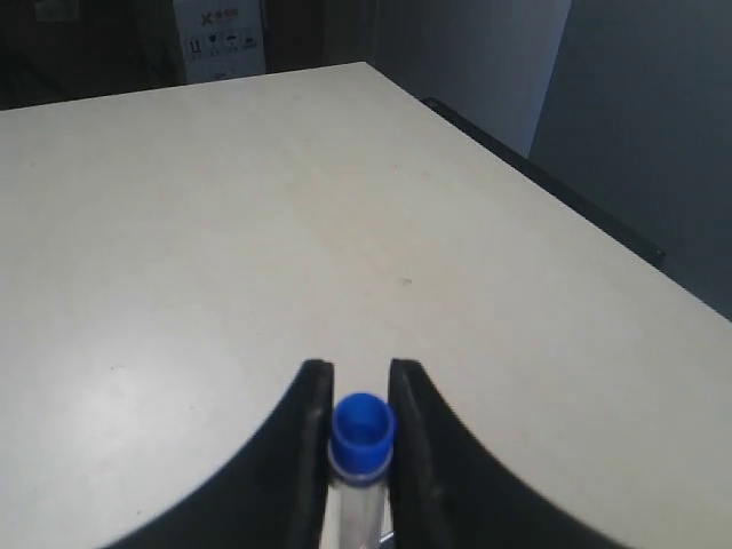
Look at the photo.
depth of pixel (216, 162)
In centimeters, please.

53.0 cm

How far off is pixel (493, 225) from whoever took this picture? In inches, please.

19.1 in

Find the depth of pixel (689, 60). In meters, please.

0.690 m

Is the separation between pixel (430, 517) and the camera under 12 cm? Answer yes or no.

yes

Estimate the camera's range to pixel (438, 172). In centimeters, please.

54.9 cm

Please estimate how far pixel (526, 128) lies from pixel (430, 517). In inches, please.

38.9 in

